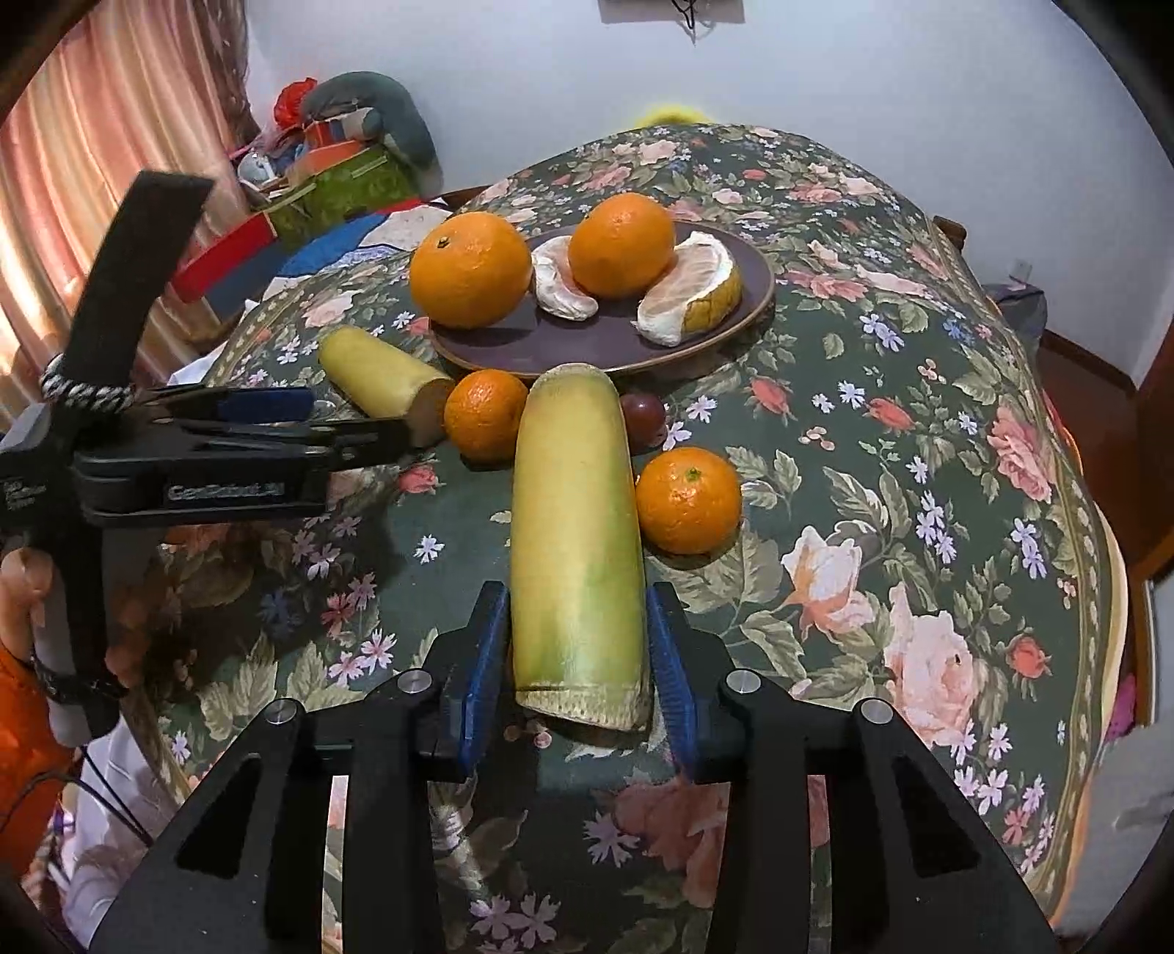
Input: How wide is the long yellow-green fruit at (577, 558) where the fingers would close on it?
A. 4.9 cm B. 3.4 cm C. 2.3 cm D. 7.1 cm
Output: B
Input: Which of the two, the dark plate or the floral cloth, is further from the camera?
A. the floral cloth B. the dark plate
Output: B
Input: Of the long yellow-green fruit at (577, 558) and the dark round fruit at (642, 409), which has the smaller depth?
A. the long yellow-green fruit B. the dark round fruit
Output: A
